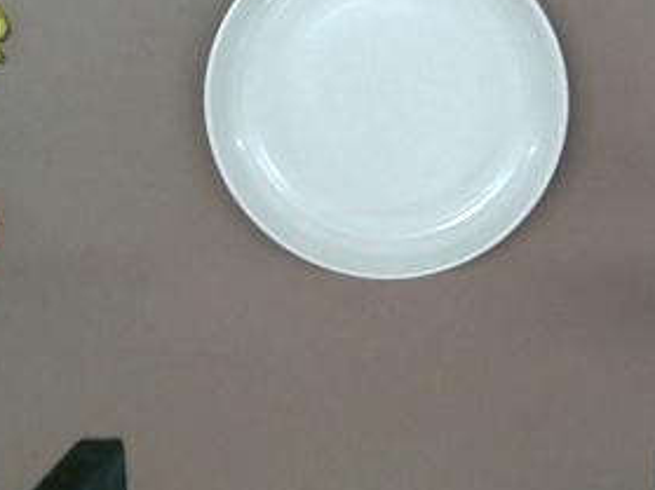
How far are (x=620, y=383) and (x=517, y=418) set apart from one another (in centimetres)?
6.7

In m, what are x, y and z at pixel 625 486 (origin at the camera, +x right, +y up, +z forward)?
(0.189, -0.153, 0.574)

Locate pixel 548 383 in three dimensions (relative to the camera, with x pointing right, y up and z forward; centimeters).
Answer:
(13.6, -8.5, 55.9)

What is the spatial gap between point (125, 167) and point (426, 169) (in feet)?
0.576

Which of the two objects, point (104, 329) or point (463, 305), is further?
point (104, 329)

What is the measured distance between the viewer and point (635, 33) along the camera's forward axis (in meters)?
0.485

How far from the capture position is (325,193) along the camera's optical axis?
532mm

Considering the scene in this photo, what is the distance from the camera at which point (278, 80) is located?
1.683ft

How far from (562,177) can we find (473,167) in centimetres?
5.3

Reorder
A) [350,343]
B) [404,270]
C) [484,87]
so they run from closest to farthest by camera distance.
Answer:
[484,87], [404,270], [350,343]

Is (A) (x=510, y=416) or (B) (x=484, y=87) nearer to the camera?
(B) (x=484, y=87)

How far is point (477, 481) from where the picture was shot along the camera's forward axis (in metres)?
0.585

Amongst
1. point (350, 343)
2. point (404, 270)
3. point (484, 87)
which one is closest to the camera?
point (484, 87)

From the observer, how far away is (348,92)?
512 millimetres

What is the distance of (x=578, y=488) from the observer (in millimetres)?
578

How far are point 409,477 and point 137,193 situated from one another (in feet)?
0.797

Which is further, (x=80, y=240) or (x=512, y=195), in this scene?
(x=80, y=240)

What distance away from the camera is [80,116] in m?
0.544

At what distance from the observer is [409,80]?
19.89 inches

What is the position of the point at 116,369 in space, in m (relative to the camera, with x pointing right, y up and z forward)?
(-0.127, -0.074, 0.593)

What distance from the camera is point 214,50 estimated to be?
49.3 cm

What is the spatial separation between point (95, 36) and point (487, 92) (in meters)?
0.224

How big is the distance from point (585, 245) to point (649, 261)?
0.130 ft
